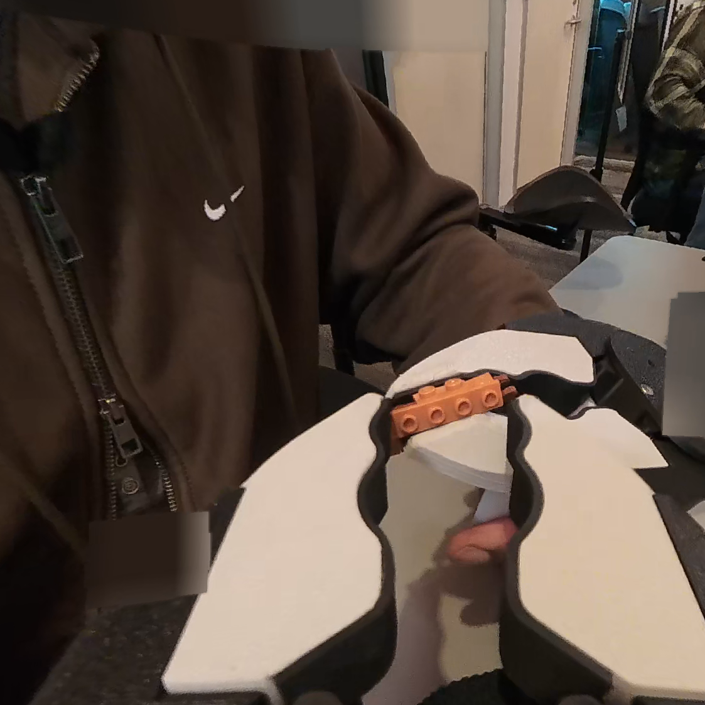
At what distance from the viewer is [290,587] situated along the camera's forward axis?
0.073 meters

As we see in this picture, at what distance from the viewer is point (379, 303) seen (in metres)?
0.425

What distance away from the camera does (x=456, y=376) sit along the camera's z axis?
155mm

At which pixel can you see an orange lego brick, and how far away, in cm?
[446, 407], 14.2 cm

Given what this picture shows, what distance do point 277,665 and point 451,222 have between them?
399 millimetres

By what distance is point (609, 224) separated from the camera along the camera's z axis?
447 mm

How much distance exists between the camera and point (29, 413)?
0.803 feet

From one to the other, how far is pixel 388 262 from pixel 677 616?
359mm

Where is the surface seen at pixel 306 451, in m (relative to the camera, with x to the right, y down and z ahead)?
(-0.008, 0.021, 0.105)

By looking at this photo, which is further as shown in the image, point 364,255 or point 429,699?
point 364,255

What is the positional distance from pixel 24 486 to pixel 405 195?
12.05 inches

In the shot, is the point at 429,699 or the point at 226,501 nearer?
the point at 226,501

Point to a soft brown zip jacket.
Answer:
[162,236]

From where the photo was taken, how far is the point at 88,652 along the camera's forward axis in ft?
0.221

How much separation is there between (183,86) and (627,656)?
0.302 m

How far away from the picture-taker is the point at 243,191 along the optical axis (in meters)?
0.317

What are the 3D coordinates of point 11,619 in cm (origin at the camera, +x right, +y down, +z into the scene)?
(-15.3, 12.7, 25.3)

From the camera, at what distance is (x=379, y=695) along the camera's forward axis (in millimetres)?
207
